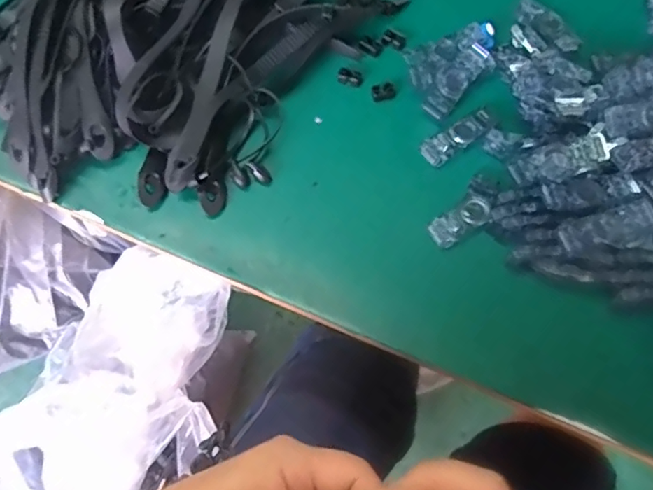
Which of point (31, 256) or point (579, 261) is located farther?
point (31, 256)

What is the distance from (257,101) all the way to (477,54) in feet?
0.524

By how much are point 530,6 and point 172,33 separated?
0.878 feet

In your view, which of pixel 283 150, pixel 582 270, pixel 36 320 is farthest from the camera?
pixel 36 320

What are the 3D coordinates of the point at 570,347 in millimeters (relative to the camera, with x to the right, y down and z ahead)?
(150, 63, 333)

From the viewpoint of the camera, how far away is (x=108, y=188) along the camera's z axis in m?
0.360

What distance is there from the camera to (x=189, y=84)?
1.218 feet

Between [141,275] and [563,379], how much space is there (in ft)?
2.146

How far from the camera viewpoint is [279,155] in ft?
1.217

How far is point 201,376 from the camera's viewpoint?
0.936 metres

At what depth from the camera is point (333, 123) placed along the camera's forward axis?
38.5 cm

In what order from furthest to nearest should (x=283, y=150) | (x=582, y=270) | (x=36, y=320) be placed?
(x=36, y=320) → (x=283, y=150) → (x=582, y=270)

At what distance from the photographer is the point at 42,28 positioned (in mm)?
348

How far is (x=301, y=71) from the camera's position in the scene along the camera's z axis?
1.280 ft

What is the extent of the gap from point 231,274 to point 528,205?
19.0 centimetres

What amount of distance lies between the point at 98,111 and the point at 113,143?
23 mm

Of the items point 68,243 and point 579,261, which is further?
point 68,243

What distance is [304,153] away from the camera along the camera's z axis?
37.6 centimetres

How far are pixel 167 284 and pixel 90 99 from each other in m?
0.484

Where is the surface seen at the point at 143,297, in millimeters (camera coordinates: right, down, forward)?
(-280, 81, 827)

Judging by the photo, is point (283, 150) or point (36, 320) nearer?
point (283, 150)

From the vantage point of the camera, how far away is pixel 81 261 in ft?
3.332

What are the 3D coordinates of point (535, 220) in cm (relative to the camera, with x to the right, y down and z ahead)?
(13.0, -1.5, 33.7)
